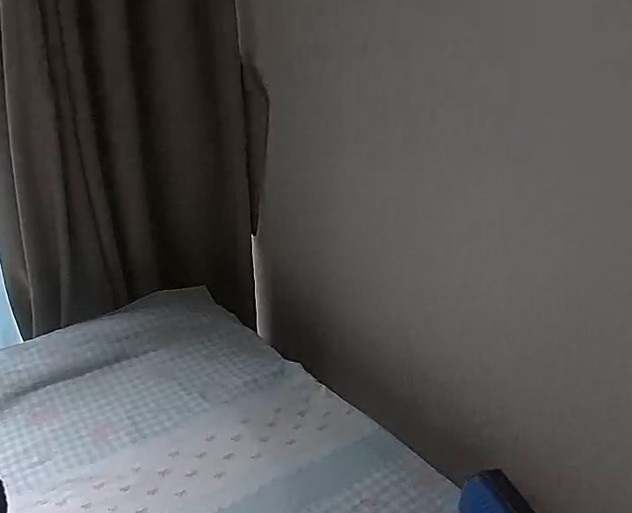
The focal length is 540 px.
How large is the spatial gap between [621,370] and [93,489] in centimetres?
71.7

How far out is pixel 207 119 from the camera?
1.057 metres

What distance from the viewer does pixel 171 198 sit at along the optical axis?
112.2cm

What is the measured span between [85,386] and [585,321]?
780 millimetres

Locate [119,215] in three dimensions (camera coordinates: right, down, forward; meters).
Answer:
(-0.397, -0.089, 1.051)

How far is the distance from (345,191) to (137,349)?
46.8 cm

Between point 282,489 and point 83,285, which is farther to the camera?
point 83,285

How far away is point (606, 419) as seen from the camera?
0.609 m

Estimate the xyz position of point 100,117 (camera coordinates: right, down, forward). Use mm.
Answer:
(-393, -271, 938)

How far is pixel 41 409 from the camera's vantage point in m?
0.783

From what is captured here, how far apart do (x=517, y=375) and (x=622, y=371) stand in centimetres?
17.3

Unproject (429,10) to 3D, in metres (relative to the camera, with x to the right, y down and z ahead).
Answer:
(0.160, -0.331, 0.665)

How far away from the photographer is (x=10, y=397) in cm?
78.6

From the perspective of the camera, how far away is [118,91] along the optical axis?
3.035 feet

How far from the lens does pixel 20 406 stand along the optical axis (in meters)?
0.779

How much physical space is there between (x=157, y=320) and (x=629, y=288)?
32.47 inches

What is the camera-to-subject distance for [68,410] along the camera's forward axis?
0.791 meters

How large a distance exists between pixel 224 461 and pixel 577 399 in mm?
501

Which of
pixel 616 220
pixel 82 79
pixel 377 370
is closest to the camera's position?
pixel 616 220

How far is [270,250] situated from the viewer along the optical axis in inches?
46.11

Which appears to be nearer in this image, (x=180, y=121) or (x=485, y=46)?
(x=485, y=46)

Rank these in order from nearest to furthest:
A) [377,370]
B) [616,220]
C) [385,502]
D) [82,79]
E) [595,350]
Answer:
1. [616,220]
2. [595,350]
3. [385,502]
4. [82,79]
5. [377,370]

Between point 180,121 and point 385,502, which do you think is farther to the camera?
point 180,121
